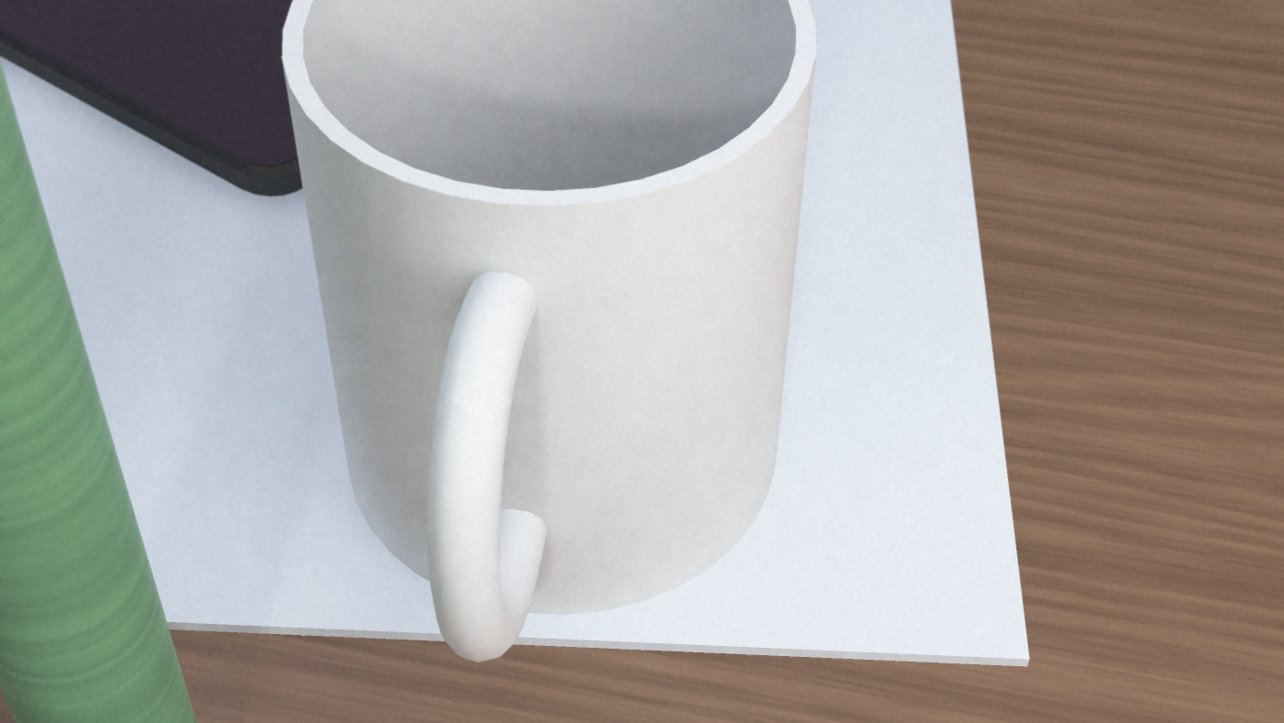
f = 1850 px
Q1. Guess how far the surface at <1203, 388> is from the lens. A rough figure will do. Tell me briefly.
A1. 0.36 m, roughly.

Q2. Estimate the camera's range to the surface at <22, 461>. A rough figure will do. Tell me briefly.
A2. 0.22 m.

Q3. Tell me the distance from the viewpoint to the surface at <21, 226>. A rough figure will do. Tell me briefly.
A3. Roughly 0.20 m.

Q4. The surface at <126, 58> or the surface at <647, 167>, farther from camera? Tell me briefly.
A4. Looks like the surface at <126, 58>.

